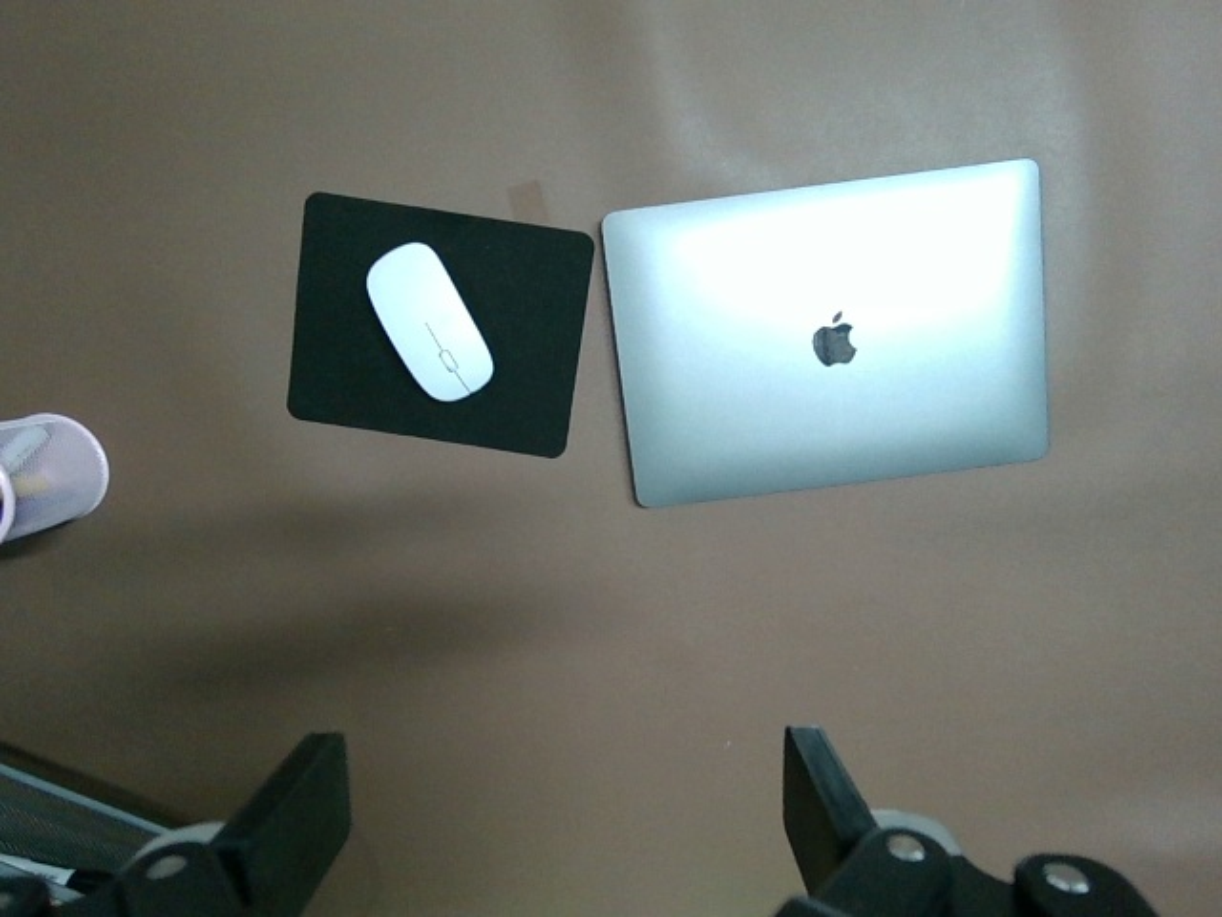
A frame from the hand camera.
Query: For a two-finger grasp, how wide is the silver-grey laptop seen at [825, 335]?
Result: Around 209 millimetres, I'd say.
